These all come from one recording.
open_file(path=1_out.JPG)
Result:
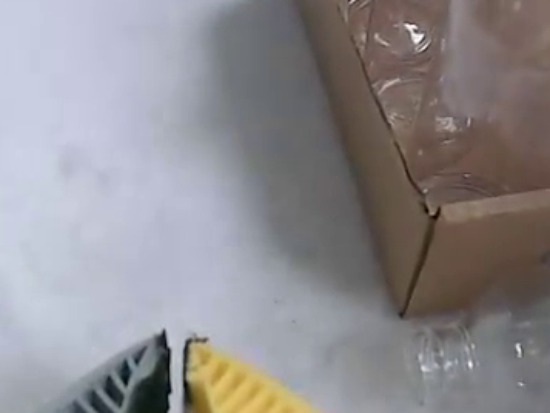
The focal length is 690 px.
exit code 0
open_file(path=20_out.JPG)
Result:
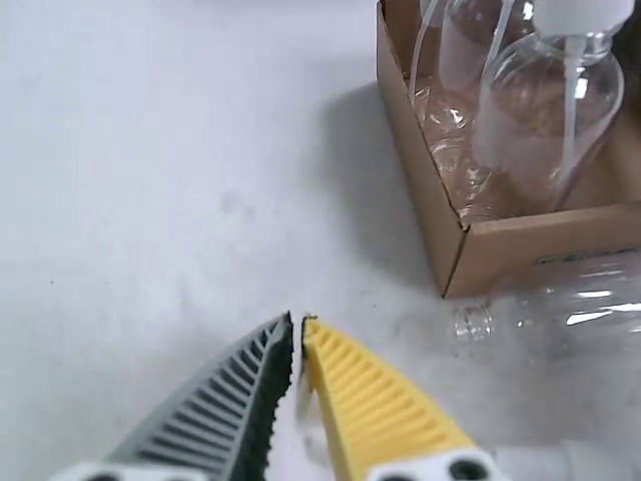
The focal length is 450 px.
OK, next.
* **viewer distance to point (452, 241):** 16.4 cm
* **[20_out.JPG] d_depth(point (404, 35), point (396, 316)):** 5.6 cm
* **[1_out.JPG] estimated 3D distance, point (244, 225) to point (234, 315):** 3.0 cm
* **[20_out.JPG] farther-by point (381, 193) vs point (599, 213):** 7.2 cm
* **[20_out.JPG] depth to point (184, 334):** 19.7 cm
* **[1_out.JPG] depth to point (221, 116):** 23.6 cm
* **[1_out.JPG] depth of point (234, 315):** 19.7 cm
